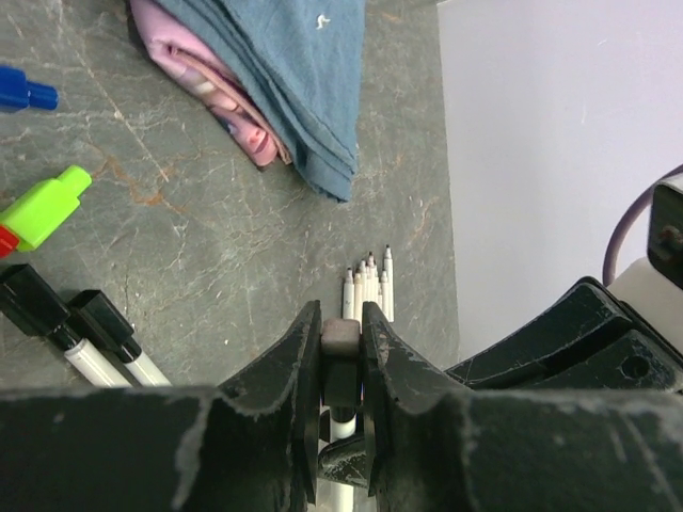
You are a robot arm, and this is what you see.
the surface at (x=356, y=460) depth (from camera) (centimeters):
14.7
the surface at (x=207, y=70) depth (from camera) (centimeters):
20.8
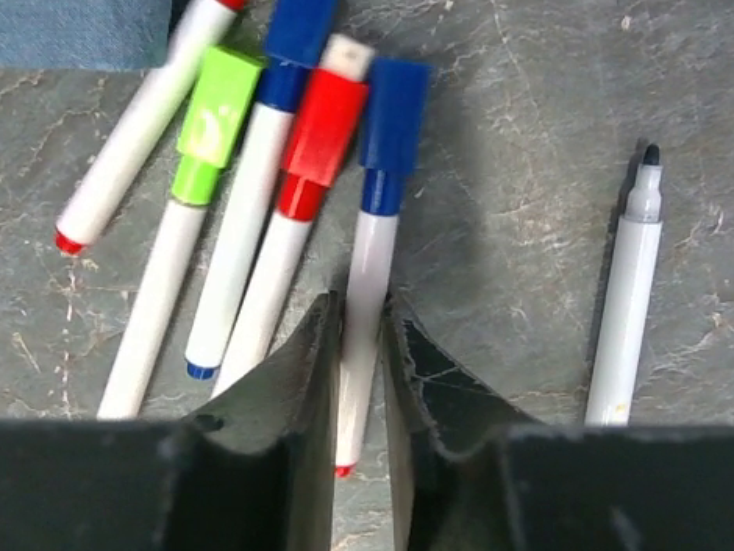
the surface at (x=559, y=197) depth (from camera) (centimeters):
14.0
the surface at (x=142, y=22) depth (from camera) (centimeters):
11.7
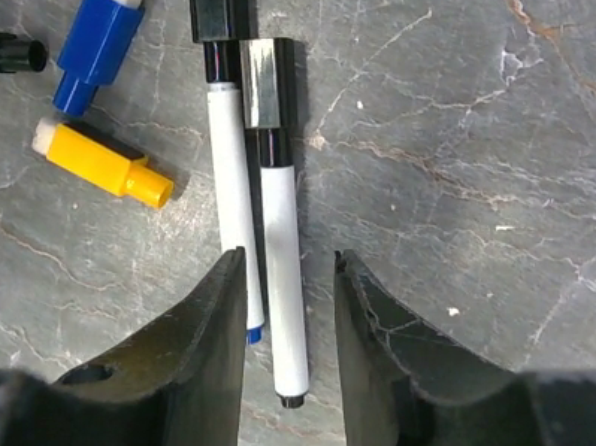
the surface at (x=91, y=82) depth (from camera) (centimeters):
15.6
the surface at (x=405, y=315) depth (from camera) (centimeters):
10.1
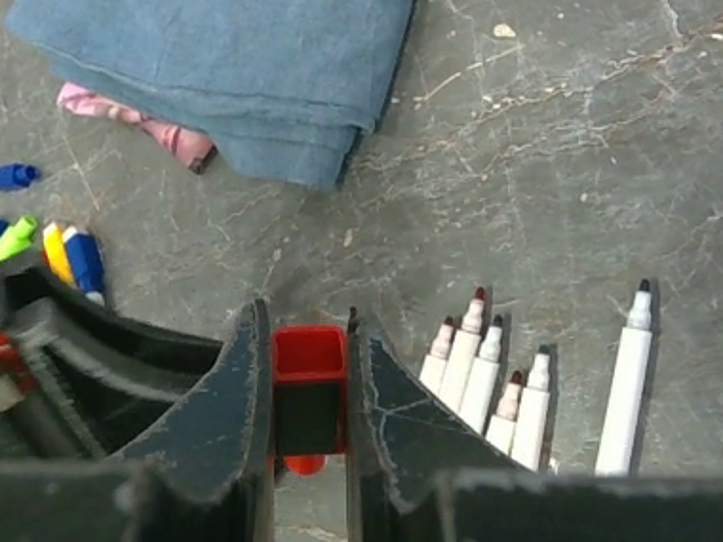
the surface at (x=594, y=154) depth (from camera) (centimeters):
26.1
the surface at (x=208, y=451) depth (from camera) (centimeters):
7.8
